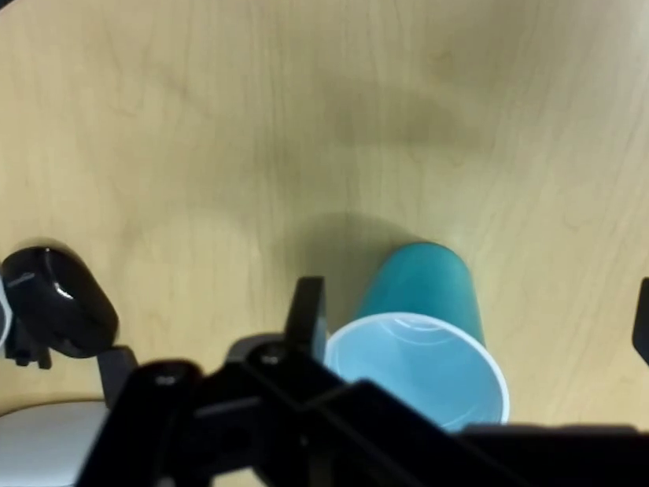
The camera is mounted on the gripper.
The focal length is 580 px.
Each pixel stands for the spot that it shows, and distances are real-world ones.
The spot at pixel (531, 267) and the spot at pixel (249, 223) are 18.5 cm apart.
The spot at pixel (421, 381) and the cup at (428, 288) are 8.0 cm apart.
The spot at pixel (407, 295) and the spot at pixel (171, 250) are 19.3 cm apart.
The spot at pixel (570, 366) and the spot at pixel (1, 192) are 40.8 cm apart.
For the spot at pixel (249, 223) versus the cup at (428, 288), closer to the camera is the cup at (428, 288).
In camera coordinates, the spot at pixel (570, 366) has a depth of 38.2 cm.
